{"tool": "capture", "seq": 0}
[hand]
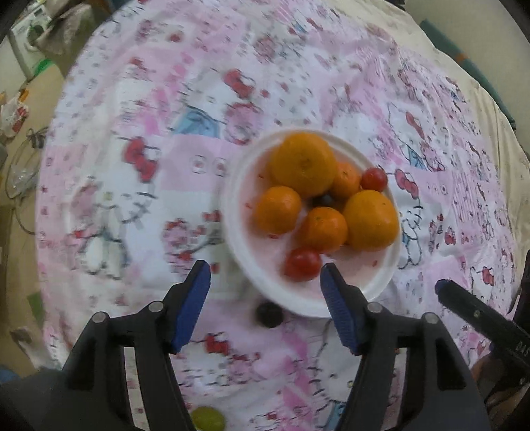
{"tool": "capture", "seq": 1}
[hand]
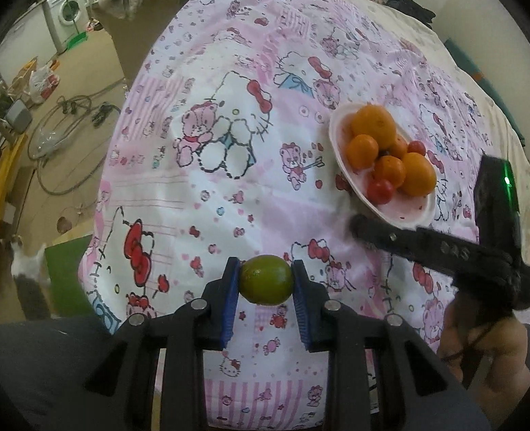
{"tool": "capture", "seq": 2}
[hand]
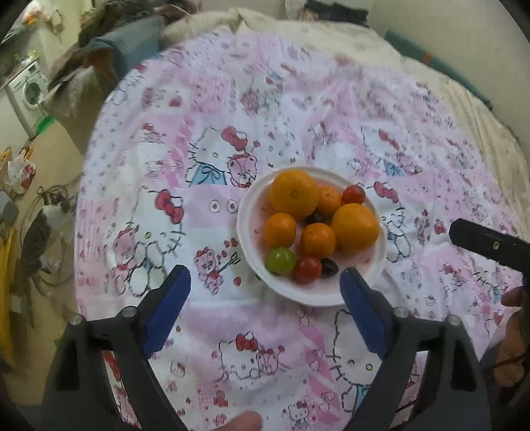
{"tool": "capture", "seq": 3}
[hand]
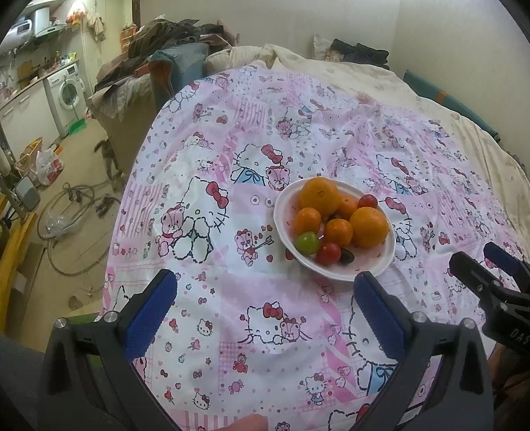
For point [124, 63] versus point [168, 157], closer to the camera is point [168, 157].
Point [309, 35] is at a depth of 111.6 cm.
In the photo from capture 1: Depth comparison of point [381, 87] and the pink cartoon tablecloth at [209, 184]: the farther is point [381, 87].
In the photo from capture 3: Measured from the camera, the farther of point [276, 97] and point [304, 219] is point [276, 97].
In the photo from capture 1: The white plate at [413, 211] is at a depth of 23.2 cm.
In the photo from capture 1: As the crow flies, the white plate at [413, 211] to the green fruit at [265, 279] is 24.0 cm.
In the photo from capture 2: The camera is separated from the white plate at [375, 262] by 23.1 cm.
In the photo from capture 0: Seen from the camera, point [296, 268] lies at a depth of 16.9 cm.
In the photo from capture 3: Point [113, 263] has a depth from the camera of 25.9 cm.
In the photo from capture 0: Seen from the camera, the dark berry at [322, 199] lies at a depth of 20.4 cm.
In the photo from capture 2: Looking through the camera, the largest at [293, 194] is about 23.9 cm away.
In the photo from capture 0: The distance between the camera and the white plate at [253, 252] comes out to 17.3 cm.
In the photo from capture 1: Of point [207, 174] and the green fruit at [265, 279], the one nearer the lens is the green fruit at [265, 279].
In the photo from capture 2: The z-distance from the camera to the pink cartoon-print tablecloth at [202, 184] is 26.7 cm.
